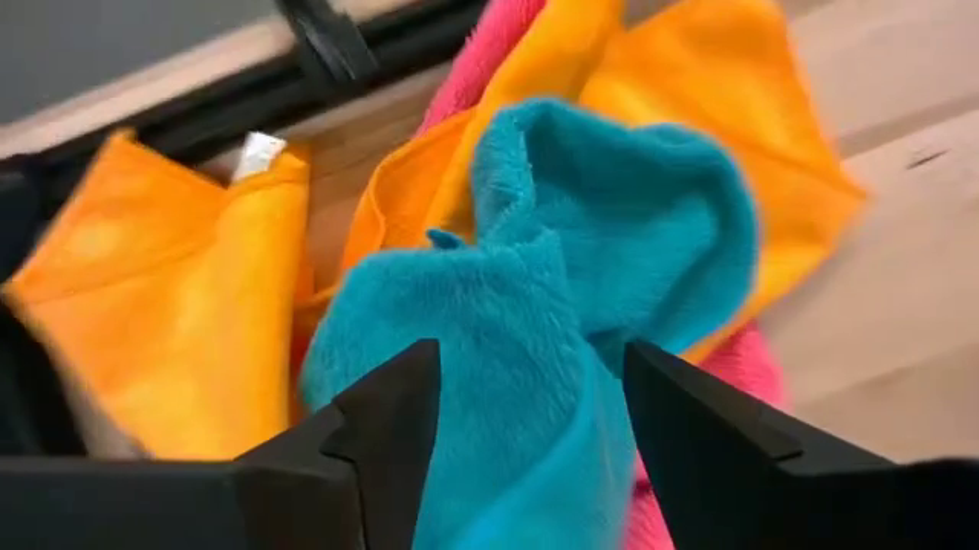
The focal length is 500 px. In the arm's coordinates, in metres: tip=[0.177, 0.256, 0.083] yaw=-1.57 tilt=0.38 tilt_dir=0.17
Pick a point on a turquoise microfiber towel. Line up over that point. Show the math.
Turquoise microfiber towel: pixel (534, 306)
Where the gripper would land: (536, 348)
Offset right in the image ≈ -0.001 m
Offset up in the image ≈ 0.012 m
Image right, in the arm's axes = (cos(yaw), sin(yaw)) = (cos(-1.57), sin(-1.57)) = (0.001, -1.000)
Image up, in the arm's axes = (-sin(yaw), cos(yaw)) = (1.000, 0.001)
Move = offset right × image right + offset up × image up = -0.001 × (0.001, -1.000) + 0.012 × (1.000, 0.001) = (0.012, 0.001) m
Goal = tip + move = (0.177, 0.256) + (0.012, 0.001) = (0.189, 0.257) m
Distance to move = √(0.012² + 0.001²) = 0.012 m
Already lined up (within 0.02 m)? 0.012 < 0.02, so yes
